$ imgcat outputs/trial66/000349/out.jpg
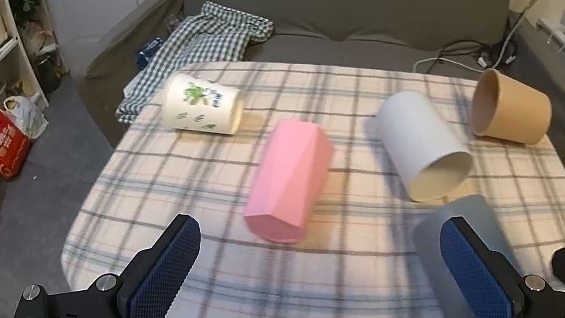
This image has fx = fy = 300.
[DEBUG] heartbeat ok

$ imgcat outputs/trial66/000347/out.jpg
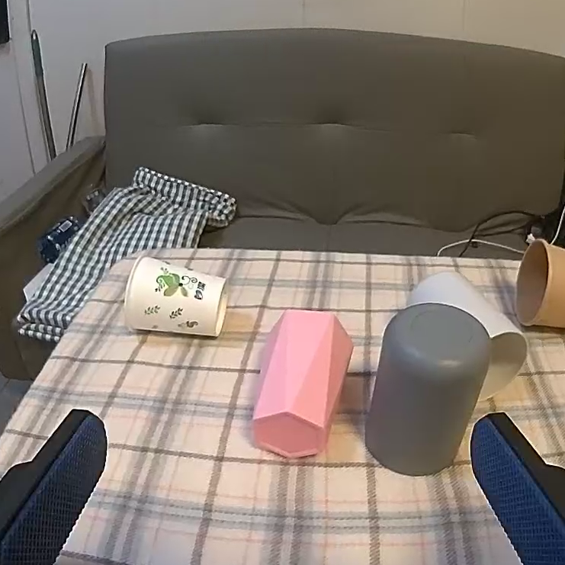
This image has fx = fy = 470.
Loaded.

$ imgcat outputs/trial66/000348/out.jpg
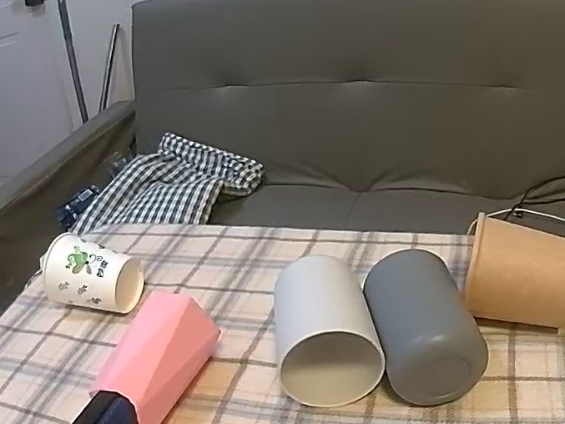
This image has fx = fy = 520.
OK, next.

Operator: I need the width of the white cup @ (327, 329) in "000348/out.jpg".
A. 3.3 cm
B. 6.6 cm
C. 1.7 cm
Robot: B
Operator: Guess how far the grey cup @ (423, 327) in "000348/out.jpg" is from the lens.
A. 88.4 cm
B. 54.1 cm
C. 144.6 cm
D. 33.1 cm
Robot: D
